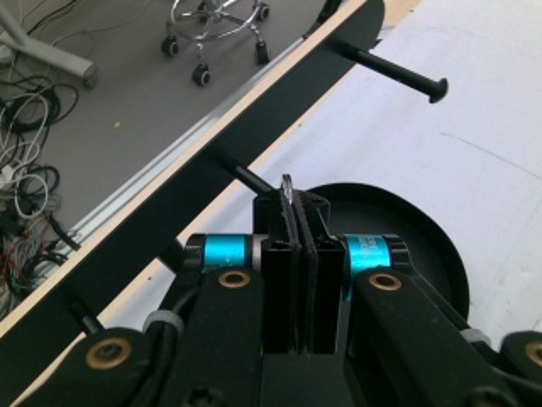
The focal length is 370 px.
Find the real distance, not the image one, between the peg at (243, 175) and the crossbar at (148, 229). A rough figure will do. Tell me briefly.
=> The peg at (243, 175) and the crossbar at (148, 229) are 36mm apart.
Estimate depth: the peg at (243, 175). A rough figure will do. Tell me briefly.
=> The camera is separated from the peg at (243, 175) by 127mm.
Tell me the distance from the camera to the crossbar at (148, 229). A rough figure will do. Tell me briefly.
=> The camera is separated from the crossbar at (148, 229) by 119mm.
